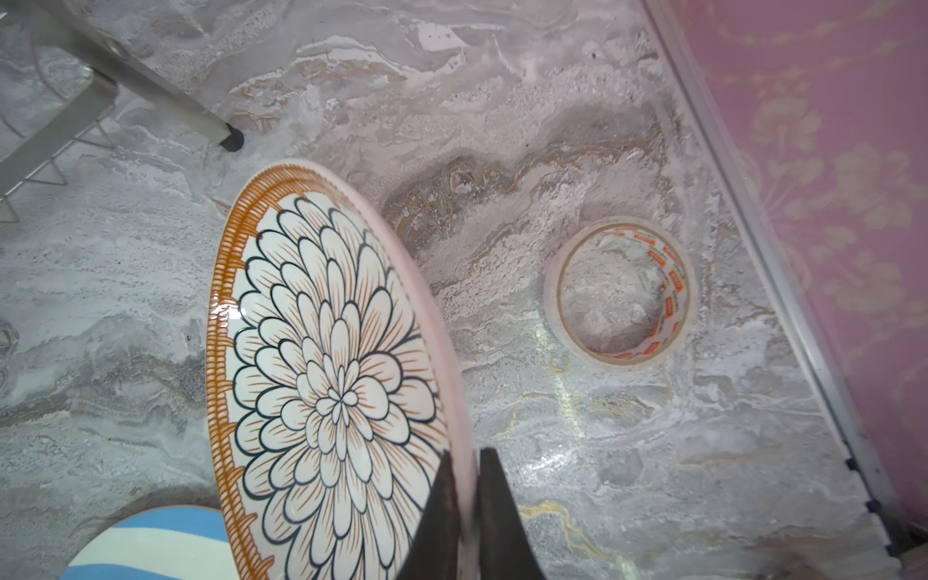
**gripper aperture needed for the tape roll at pixel (x=643, y=232)?
A: 92 mm
B: 148 mm**
A: 92 mm

